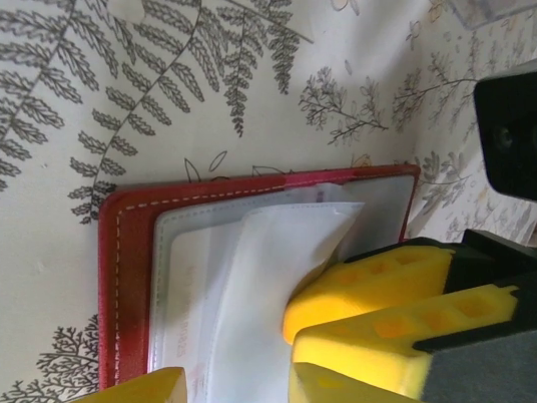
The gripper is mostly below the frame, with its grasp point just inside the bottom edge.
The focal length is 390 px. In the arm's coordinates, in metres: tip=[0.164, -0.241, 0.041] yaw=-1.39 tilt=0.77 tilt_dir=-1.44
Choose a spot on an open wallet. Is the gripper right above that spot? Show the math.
Open wallet: pixel (122, 291)
Going straight down, the gripper lands at: (175, 334)
Gap right in the picture ≈ -0.012 m
Gap up in the picture ≈ 0.022 m
Picture right, in the arm's axes = (cos(yaw), sin(yaw)) = (cos(-1.39), sin(-1.39)) = (0.180, -0.984)
Picture up, in the arm's axes = (-sin(yaw), cos(yaw)) = (0.984, 0.180)
Move = gap right × picture right + gap up × picture up = -0.012 × (0.180, -0.984) + 0.022 × (0.984, 0.180) = (0.019, 0.016) m
New position = tip + move = (0.164, -0.241) + (0.019, 0.016) = (0.183, -0.225) m
Distance to move = √(0.019² + 0.016²) = 0.025 m
Lined up (within 0.02 m)? 0.025 ≥ 0.02, so no
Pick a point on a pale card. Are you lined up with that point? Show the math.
Pale card: pixel (257, 302)
Going straight down, the gripper lands at: (175, 334)
Gap right in the picture ≈ 0.031 m
Gap up in the picture ≈ -0.004 m
Picture right, in the arm's axes = (cos(yaw), sin(yaw)) = (cos(-1.39), sin(-1.39)) = (0.180, -0.984)
Picture up, in the arm's axes = (-sin(yaw), cos(yaw)) = (0.984, 0.180)
Move = gap right × picture right + gap up × picture up = 0.031 × (0.180, -0.984) + (-0.004) × (0.984, 0.180) = (0.002, -0.031) m
New position = tip + move = (0.164, -0.241) + (0.002, -0.031) = (0.166, -0.272) m
Distance to move = √(0.002² + (-0.031)²) = 0.031 m
Lined up (within 0.02 m)? 0.031 ≥ 0.02, so no
